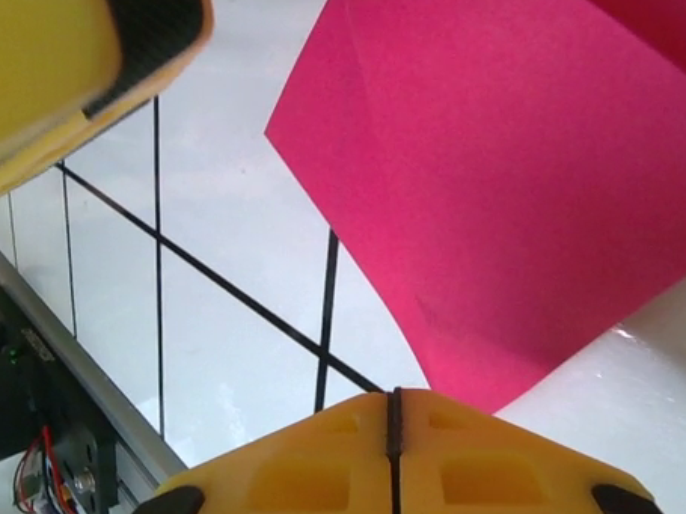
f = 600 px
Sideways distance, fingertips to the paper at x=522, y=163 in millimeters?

23 to the right

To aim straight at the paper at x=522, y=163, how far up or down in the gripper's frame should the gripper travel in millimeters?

32 up

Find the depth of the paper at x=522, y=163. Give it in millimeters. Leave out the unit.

105

